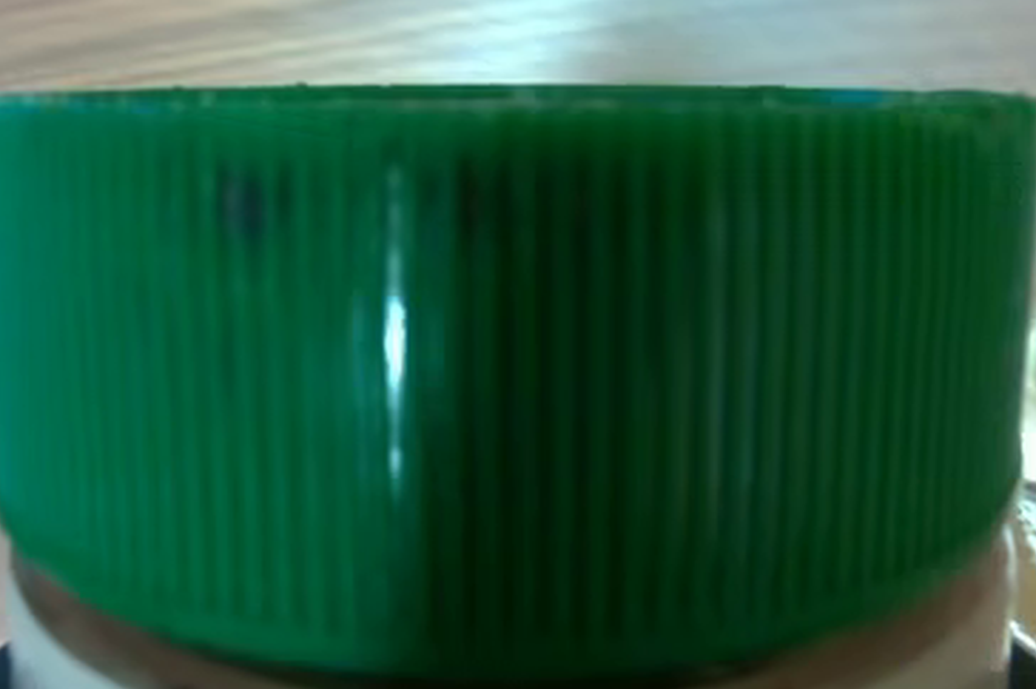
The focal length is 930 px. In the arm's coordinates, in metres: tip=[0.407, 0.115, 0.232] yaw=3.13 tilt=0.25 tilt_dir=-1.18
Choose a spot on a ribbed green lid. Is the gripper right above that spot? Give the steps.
Ribbed green lid: at (508, 377)
Spot straight below the gripper: (597, 227)
Gap right in the picture ≈ 0.003 m
Gap up in the picture ≈ 0.036 m, after correcting for the viewing angle (in raw pixels, the point is below the landing spot)
Picture right, in the arm's axes = (cos(yaw), sin(yaw)) = (cos(3.13), sin(3.13)) = (-1.000, 0.012)
Picture up, in the arm's axes = (-sin(yaw), cos(yaw)) = (-0.012, -1.000)
Move = gap right × picture right + gap up × picture up = 0.003 × (-1.000, 0.012) + 0.036 × (-0.012, -1.000) = (-0.003, -0.036) m
New position = tip + move = (0.407, 0.115) + (-0.003, -0.036) = (0.404, 0.079) m
Distance to move = √((-0.003)² + (-0.036)²) = 0.036 m
Lined up (within 0.02 m)? 0.036 ≥ 0.02, so no
